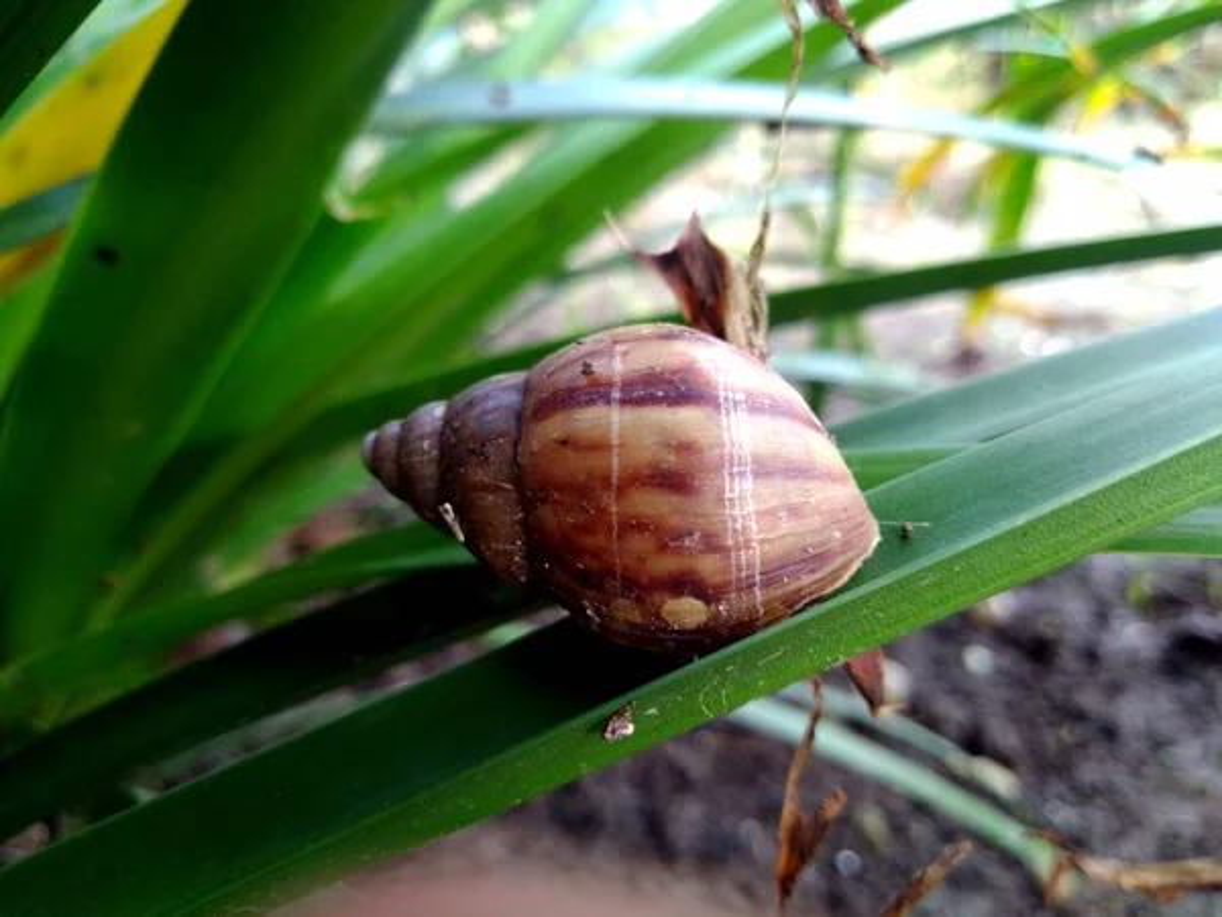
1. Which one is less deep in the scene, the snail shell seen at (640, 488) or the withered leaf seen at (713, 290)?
The snail shell.
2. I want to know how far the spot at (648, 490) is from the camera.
Around 14.8 centimeters.
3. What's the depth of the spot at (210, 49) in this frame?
Around 15.7 centimeters.
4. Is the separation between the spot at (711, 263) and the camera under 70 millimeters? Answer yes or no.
No.
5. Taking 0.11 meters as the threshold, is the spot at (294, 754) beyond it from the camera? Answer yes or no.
Yes.
